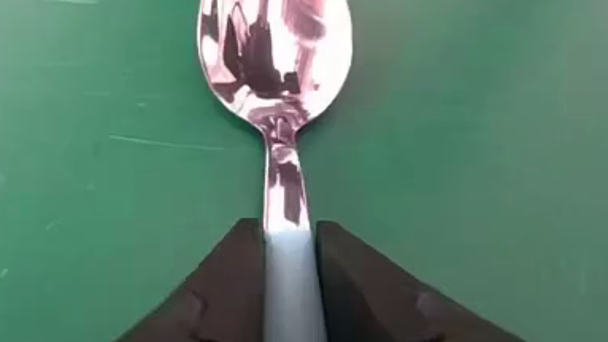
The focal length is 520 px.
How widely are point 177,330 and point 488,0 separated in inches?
5.03

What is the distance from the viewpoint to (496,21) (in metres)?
0.145

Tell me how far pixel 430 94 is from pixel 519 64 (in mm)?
28

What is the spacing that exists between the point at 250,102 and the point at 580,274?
0.080 meters

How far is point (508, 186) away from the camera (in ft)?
0.401

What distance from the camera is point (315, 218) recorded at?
0.360 ft

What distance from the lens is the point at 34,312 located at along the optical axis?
0.092 m

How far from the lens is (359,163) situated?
0.118m

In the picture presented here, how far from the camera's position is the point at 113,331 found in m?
0.093

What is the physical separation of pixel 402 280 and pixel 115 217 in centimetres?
5.8

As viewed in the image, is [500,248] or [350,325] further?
[500,248]

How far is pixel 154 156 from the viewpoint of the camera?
0.110 m

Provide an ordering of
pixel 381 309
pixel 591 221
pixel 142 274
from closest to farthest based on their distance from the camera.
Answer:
pixel 381 309, pixel 142 274, pixel 591 221

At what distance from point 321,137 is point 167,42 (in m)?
0.045

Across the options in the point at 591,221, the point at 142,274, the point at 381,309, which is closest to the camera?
the point at 381,309

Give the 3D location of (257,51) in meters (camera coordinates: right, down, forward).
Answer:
(-0.011, -0.029, 0.123)

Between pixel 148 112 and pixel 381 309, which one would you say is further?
pixel 148 112

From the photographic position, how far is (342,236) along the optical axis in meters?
0.099

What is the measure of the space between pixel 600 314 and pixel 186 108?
0.097 metres

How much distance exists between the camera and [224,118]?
11.7 cm

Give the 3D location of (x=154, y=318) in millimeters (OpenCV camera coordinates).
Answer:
(-19, 19, 64)

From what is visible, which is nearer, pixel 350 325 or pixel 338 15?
pixel 350 325

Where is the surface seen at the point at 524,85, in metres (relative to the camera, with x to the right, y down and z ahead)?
(0.055, -0.022, 0.136)
